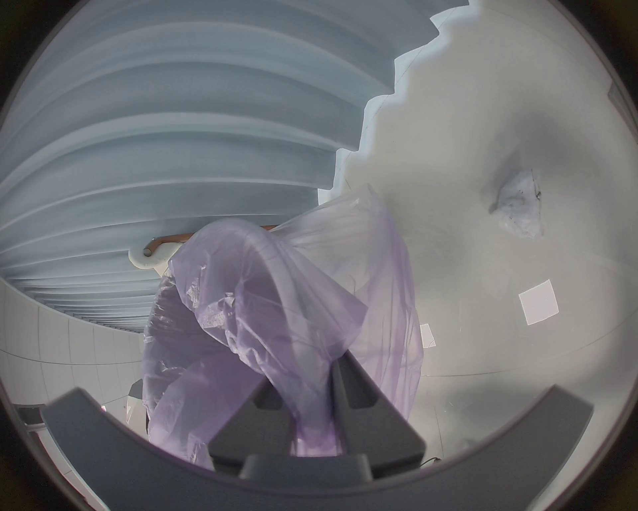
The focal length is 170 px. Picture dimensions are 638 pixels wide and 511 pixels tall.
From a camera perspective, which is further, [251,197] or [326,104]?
[251,197]

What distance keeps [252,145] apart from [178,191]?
328mm

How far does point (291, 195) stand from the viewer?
718mm

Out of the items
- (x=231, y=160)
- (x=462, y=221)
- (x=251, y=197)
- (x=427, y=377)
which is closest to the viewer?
(x=462, y=221)

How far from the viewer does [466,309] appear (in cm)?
30.5

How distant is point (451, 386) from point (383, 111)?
0.83m

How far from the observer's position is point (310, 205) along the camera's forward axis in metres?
0.77

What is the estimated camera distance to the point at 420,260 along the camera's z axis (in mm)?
411

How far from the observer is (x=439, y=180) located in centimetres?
33.7

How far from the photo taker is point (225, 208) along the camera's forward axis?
60.6 cm

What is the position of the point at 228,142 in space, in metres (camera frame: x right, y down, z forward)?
(-0.278, -0.350, 0.434)

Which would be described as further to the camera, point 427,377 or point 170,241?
point 170,241

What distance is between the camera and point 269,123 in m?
0.36

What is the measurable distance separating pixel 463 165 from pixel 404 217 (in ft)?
0.66

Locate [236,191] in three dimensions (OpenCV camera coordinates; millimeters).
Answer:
(-322, -253, 611)

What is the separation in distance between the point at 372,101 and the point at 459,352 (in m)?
0.77

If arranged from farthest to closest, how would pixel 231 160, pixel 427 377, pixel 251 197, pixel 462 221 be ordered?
1. pixel 251 197
2. pixel 231 160
3. pixel 427 377
4. pixel 462 221

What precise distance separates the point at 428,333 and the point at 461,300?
0.13 metres

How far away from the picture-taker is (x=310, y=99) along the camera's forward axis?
1.231 ft

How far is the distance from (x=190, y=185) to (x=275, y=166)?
335 mm

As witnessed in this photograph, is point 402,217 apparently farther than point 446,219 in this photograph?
Yes

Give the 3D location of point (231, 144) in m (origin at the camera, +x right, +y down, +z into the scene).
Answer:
(-0.270, -0.345, 0.440)

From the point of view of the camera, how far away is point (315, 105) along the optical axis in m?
0.39
